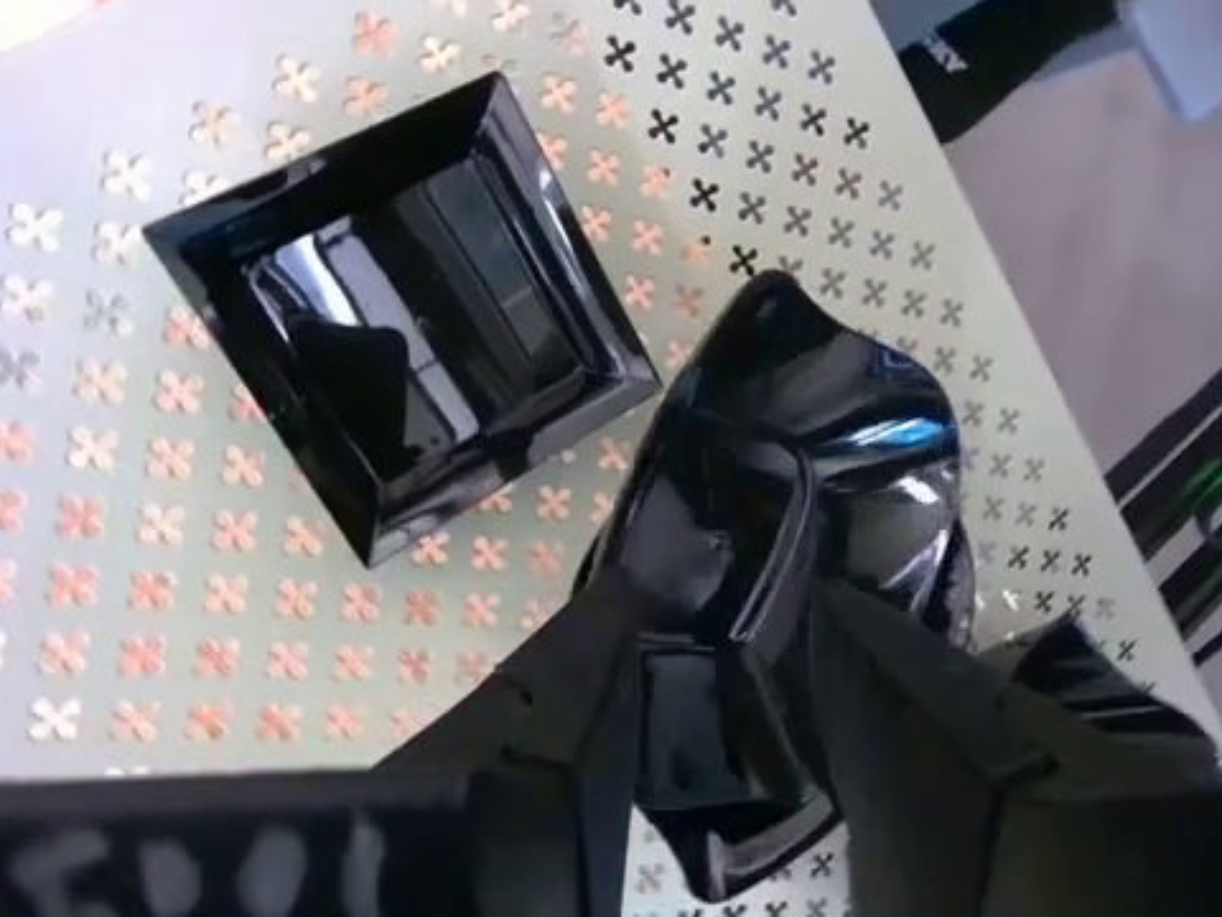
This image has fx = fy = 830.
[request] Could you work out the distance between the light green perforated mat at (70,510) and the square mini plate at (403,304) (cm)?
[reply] 6.3 centimetres
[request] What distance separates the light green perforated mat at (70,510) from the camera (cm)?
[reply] 13.2 centimetres
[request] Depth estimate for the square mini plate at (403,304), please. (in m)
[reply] 0.141 metres
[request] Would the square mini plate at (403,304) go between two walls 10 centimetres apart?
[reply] yes
